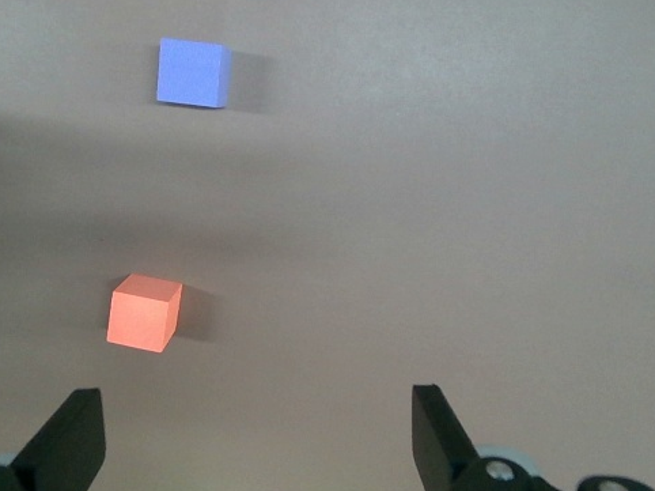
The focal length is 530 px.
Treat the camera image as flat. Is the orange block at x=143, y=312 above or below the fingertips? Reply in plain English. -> The orange block at x=143, y=312 appears above the fingertips in the camera image.
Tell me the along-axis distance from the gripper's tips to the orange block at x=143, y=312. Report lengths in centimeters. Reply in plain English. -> Looking down the gripper's axis, the fingertips are behind the orange block at x=143, y=312 by 39.3 cm.
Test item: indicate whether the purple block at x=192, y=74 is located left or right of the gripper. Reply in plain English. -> The purple block at x=192, y=74 is positioned to the gripper's left.
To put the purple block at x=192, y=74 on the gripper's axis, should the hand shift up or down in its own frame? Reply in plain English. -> In gripper coordinates, the vertical direction toward the purple block at x=192, y=74 is up.
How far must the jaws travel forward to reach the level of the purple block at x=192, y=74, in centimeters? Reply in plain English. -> Along the gripper's pointing direction, the purple block at x=192, y=74 lies ahead of the fingertips by 36.7 cm.
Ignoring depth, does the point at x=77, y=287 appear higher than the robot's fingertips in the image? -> Yes.
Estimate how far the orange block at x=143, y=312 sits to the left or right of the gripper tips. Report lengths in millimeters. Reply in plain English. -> The left/right gap between the gripper fingers and the orange block at x=143, y=312 measures 146 mm to the left.
